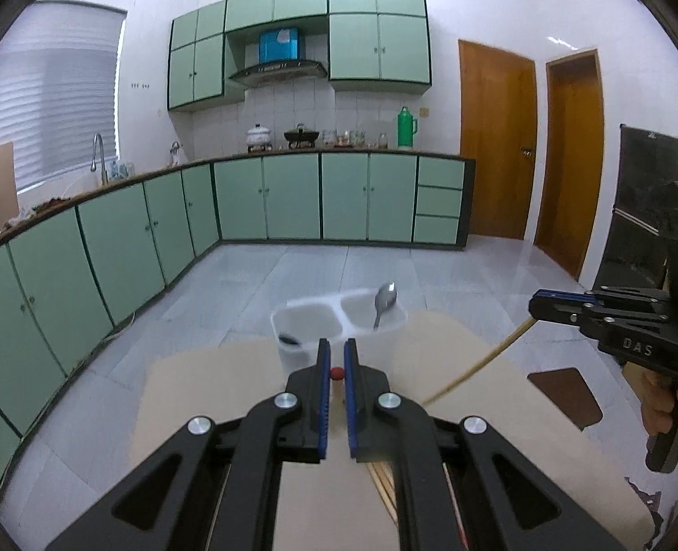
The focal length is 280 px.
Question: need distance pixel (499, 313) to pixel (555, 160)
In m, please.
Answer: ~2.02m

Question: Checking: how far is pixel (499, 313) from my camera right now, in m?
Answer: ~1.37m

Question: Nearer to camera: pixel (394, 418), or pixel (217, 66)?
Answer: pixel (394, 418)

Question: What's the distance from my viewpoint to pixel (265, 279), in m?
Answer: ~1.76m

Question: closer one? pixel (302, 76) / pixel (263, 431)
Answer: pixel (263, 431)

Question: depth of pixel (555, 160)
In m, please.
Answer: ~2.01m

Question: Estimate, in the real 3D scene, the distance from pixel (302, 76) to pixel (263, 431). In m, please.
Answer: ~2.72m

